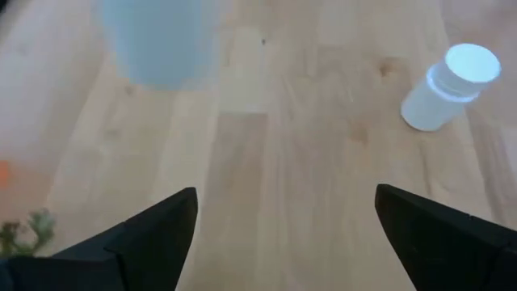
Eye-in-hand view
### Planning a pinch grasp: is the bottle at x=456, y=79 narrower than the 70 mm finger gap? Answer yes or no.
Yes.

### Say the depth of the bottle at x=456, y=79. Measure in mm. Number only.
183

